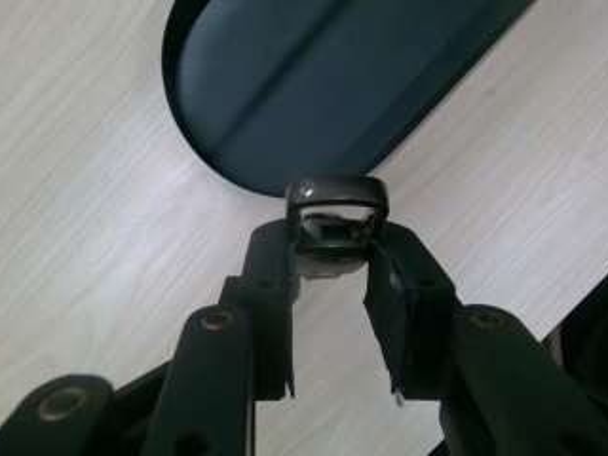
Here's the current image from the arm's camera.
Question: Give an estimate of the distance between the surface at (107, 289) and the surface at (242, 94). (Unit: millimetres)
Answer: 159 mm

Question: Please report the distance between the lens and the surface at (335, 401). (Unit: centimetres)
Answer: 29.7 cm

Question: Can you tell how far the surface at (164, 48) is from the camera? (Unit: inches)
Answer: 9.2 in

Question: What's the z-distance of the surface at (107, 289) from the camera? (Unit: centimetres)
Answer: 27.4 cm

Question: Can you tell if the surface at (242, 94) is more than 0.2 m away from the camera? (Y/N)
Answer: Y

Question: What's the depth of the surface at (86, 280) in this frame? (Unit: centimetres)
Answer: 27.3 cm

